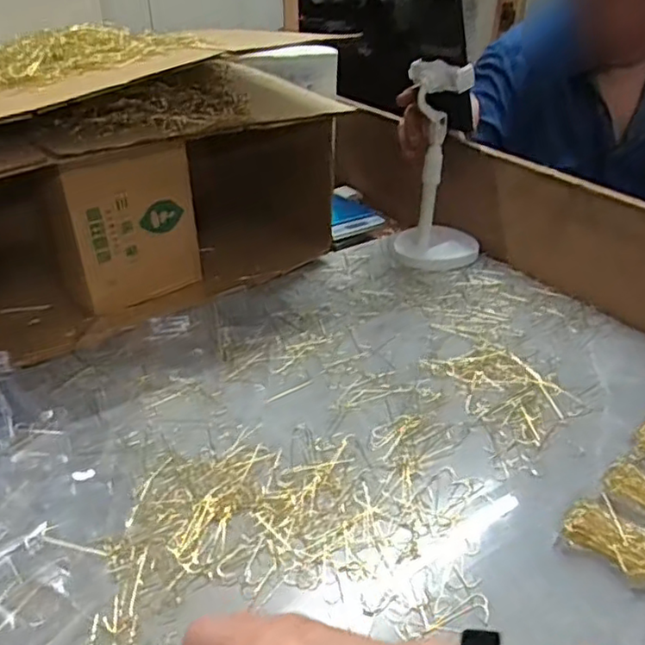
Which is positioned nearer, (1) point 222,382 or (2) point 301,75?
(1) point 222,382

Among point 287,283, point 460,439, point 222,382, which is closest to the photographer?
point 460,439

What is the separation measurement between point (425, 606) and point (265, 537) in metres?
0.130

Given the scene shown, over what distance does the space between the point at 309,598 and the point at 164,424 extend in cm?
23.1

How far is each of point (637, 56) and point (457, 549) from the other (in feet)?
3.583

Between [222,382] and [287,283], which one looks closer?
[222,382]

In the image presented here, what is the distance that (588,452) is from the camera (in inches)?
22.92

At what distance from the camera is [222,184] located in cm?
100.7

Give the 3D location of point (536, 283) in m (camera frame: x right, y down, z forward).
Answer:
(0.305, -0.056, 0.886)

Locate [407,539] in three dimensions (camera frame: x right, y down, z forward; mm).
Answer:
(67, 171, 491)

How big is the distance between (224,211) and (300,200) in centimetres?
16.3

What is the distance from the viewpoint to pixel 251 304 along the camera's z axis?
80.5 centimetres

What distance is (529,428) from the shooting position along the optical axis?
0.607 meters

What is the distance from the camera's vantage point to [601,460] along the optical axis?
0.569 metres

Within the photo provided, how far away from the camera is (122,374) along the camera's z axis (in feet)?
2.185

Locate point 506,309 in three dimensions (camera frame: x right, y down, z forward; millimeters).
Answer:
(243, -18, 823)

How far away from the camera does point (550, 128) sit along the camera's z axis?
123.6cm

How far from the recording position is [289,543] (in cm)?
48.3

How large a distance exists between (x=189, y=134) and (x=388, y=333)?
318mm

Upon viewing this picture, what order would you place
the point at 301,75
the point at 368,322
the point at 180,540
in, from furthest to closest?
the point at 301,75 > the point at 368,322 > the point at 180,540

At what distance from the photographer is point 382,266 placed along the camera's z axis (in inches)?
36.17

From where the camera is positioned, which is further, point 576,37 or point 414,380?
point 576,37

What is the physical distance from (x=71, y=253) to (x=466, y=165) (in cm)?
57.8
